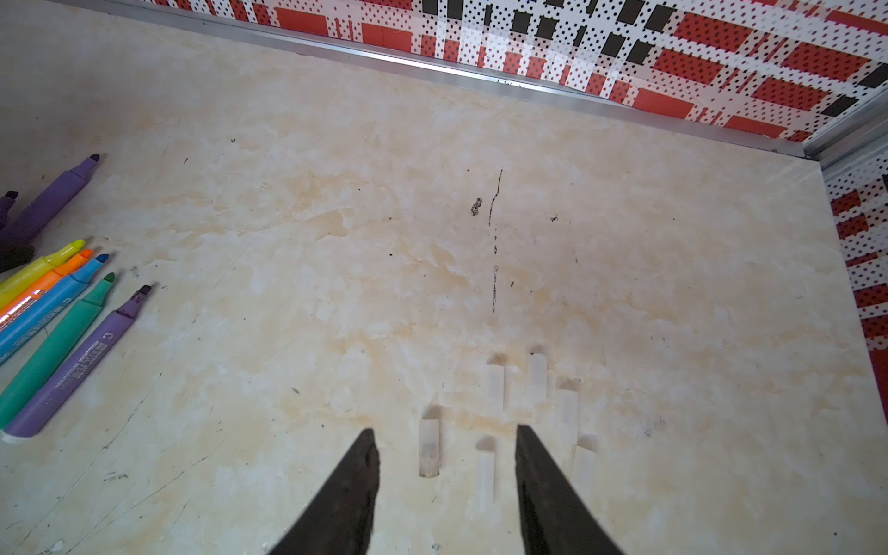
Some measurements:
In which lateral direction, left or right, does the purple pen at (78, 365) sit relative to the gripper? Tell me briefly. From what I can see, left.
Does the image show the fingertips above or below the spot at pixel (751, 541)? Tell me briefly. In the image, the fingertips are above the spot at pixel (751, 541).
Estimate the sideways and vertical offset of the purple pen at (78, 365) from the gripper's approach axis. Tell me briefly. Go 29.0 cm to the left and 8.1 cm down.
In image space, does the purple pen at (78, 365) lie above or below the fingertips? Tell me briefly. The purple pen at (78, 365) appears above the fingertips in the picture.
